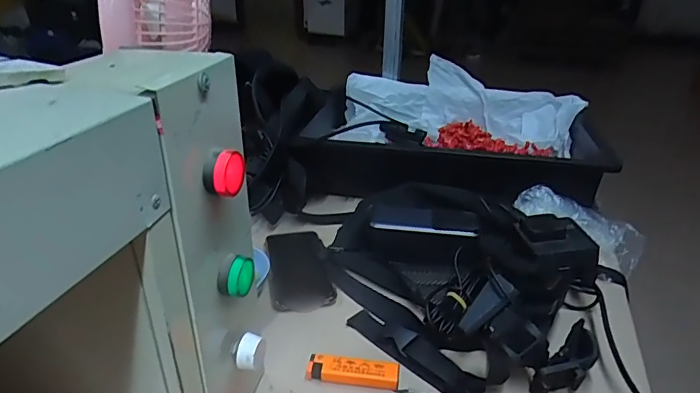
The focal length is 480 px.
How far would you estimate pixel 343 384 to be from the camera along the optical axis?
42.1 centimetres

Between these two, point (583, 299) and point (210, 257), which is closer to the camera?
point (210, 257)

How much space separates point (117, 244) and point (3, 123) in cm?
6.7

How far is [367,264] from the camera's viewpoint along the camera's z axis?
55.1cm

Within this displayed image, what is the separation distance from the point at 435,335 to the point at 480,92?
0.563 meters

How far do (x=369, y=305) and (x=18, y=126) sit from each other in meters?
0.382

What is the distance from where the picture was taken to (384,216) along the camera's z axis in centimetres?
57.1

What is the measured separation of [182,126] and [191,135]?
10 millimetres

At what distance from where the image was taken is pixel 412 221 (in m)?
0.564

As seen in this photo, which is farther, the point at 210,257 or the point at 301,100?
the point at 301,100

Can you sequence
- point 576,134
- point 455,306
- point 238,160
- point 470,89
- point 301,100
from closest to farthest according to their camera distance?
point 238,160, point 455,306, point 301,100, point 576,134, point 470,89

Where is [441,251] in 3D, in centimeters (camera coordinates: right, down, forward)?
(10.5, 6.4, 55.6)

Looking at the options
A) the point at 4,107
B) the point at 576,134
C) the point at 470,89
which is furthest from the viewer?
the point at 470,89

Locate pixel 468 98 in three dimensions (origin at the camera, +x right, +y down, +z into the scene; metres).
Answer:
(0.220, -0.182, 0.890)

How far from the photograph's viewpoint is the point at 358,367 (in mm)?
424

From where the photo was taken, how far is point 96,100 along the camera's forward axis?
0.221m

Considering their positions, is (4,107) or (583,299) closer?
(4,107)

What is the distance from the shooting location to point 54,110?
207 mm

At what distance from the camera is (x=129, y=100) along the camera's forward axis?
0.224 m

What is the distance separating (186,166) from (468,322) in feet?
0.992

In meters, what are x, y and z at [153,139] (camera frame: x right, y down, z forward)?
(-0.097, -0.028, 0.236)

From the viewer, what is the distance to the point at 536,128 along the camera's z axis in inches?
33.99

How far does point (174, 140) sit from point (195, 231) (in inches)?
2.32
